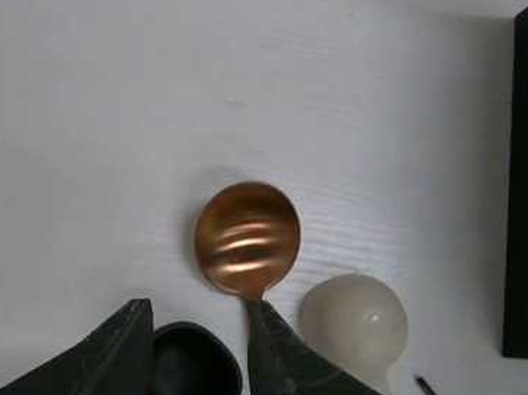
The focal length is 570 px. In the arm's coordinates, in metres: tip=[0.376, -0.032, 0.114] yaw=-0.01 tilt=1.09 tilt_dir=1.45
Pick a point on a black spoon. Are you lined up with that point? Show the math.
Black spoon: at (194, 387)
Going straight down, the gripper lands at: (163, 327)
Gap right in the image ≈ 0.014 m
Gap up in the image ≈ -0.024 m
Image right, in the arm's axes = (cos(yaw), sin(yaw)) = (cos(-0.01), sin(-0.01)) = (1.000, -0.010)
Image up, in the arm's axes = (-sin(yaw), cos(yaw)) = (0.010, 1.000)
Move = gap right * image right + gap up * image up = 0.014 * (1.000, -0.010) + (-0.024) * (0.010, 1.000) = (0.014, -0.024) m
Goal = tip + move = (0.376, -0.032) + (0.014, -0.024) = (0.390, -0.056) m
Distance to move = sqrt(0.014^2 + (-0.024)^2) = 0.028 m
Lined up (within 0.02 m)? 0.028 >= 0.02, so no
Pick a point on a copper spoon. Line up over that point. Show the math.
Copper spoon: at (246, 236)
Going straight down, the gripper lands at: (163, 327)
Gap right in the image ≈ 0.035 m
Gap up in the image ≈ 0.038 m
Image right, in the arm's axes = (cos(yaw), sin(yaw)) = (cos(-0.01), sin(-0.01)) = (1.000, -0.010)
Image up, in the arm's axes = (-sin(yaw), cos(yaw)) = (0.010, 1.000)
Move = gap right * image right + gap up * image up = 0.035 * (1.000, -0.010) + 0.038 * (0.010, 1.000) = (0.035, 0.038) m
Goal = tip + move = (0.376, -0.032) + (0.035, 0.038) = (0.411, 0.006) m
Distance to move = sqrt(0.035^2 + 0.038^2) = 0.052 m
Lined up before moving (within 0.02 m)? 0.052 >= 0.02, so no
